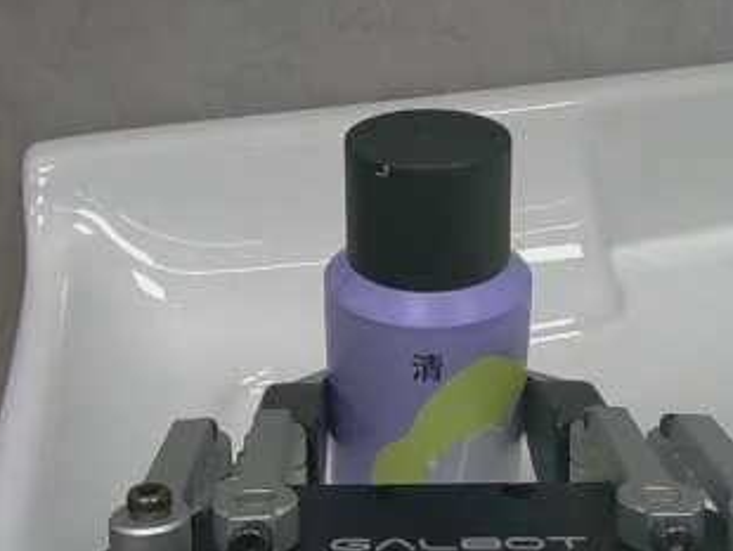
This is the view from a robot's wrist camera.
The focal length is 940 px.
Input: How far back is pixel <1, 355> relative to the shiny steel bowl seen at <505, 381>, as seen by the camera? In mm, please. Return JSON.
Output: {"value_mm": null}
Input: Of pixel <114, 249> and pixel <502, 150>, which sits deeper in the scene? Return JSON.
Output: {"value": "pixel <114, 249>"}
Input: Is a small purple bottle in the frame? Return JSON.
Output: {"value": true}
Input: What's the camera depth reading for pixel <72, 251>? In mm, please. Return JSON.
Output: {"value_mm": 316}
